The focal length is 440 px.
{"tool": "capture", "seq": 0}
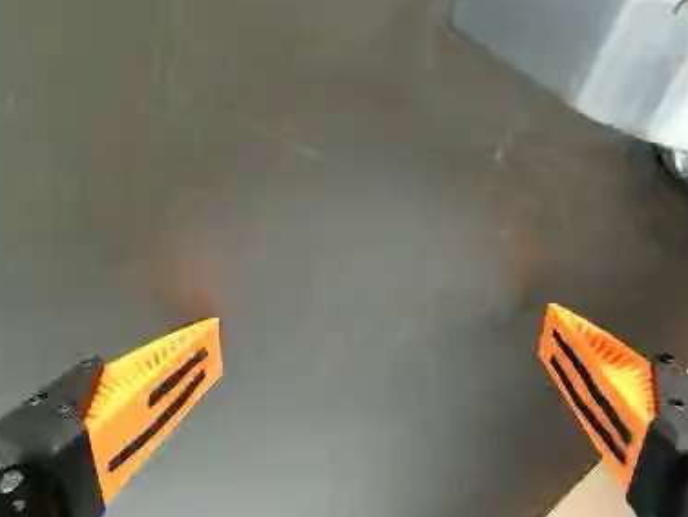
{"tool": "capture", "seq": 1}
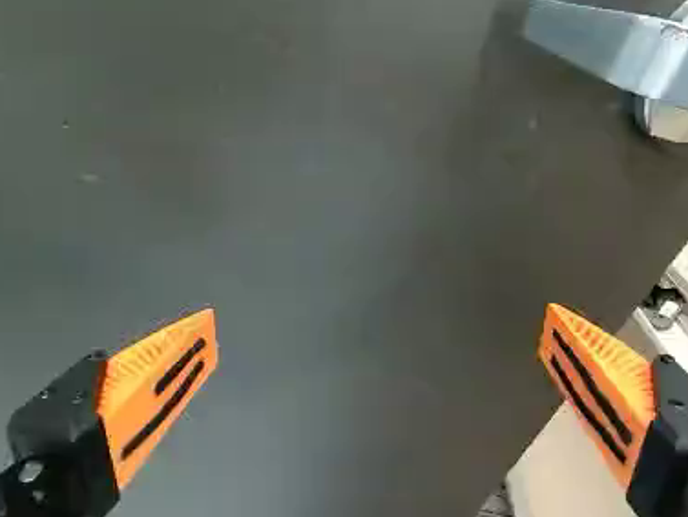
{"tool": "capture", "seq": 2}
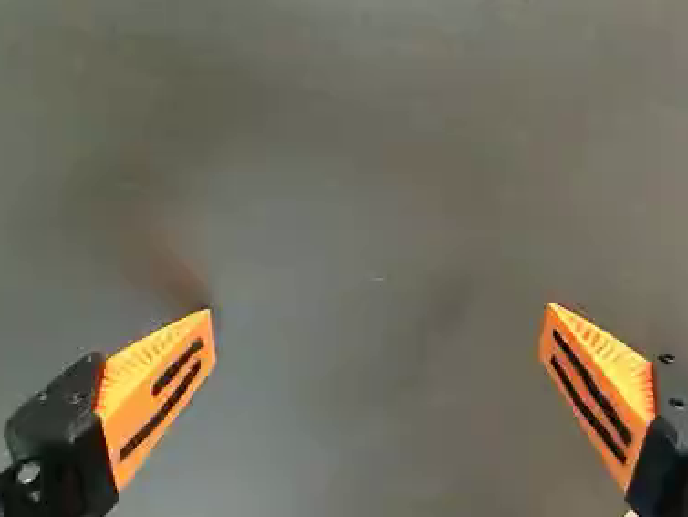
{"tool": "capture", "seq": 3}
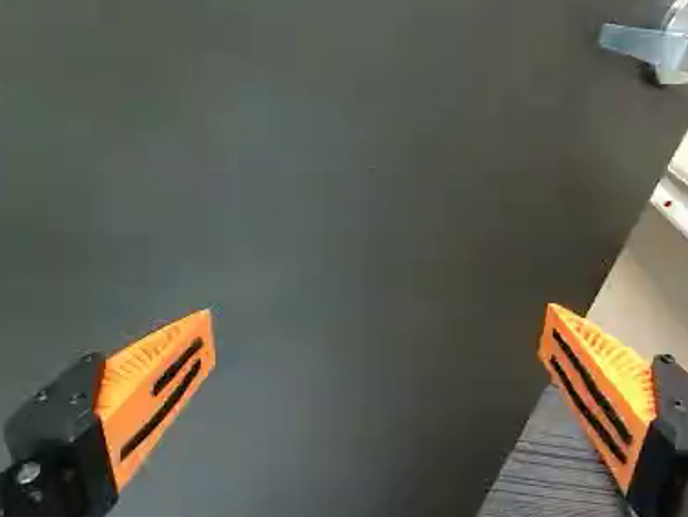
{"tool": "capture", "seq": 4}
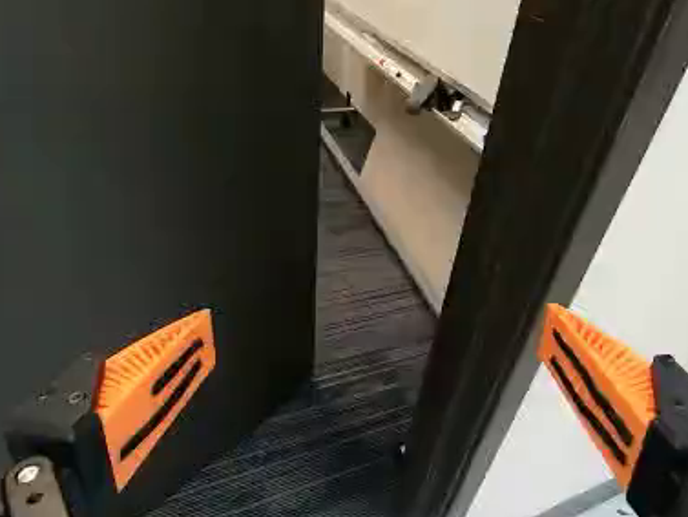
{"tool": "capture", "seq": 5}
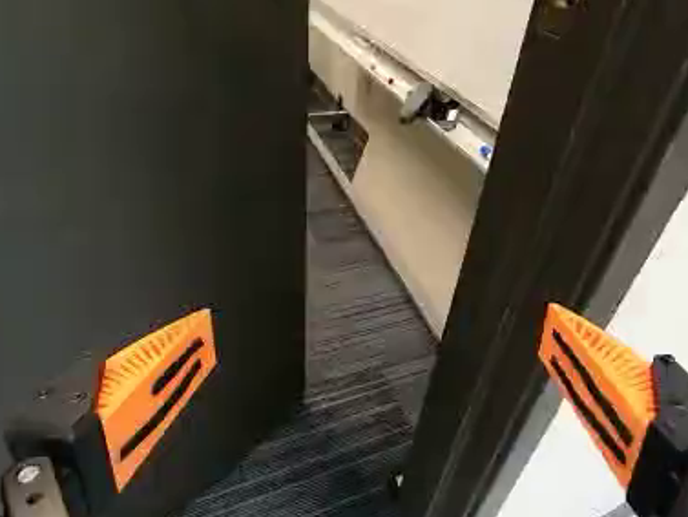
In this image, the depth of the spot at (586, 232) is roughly 268 mm.
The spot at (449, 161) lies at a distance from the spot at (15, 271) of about 892 mm.
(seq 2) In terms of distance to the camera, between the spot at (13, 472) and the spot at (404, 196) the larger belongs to the spot at (404, 196).
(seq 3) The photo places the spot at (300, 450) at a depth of 463 mm.
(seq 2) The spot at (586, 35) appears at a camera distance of 141 mm.
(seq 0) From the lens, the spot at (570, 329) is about 157 mm away.
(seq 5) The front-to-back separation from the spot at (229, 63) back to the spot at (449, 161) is 568 mm.
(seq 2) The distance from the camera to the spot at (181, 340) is 158 mm.
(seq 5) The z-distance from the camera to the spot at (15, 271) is 454 mm.
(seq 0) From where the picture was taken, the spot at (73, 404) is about 126 mm away.
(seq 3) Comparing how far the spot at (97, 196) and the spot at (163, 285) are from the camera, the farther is the spot at (163, 285).
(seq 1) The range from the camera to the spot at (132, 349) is 150 mm.
